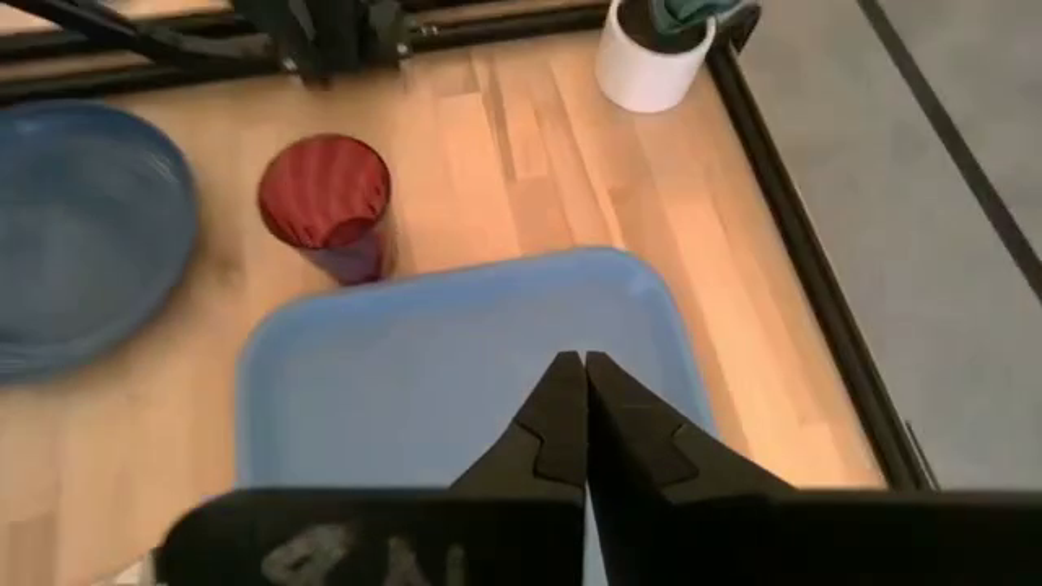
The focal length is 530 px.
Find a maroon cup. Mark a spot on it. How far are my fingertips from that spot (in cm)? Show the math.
Where the fingertips would meet: at (570, 384), depth ~ 10.9 cm
Maroon cup: at (323, 194), depth ~ 39.3 cm
Ahead = object depth - fingertip depth = 39.3 - 10.9 = 28.4 cm
Right of the fingertips ~ -15.7 cm
Down from the fingertips ~ -9.3 cm
Distance = sqrt(ahead**2 + right**2 + down**2) = sqrt(28.4**2 + (-15.7)**2 + (-9.3)**2) = 33.8 cm
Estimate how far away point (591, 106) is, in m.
0.532
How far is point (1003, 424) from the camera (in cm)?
126.1
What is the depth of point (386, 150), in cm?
50.0
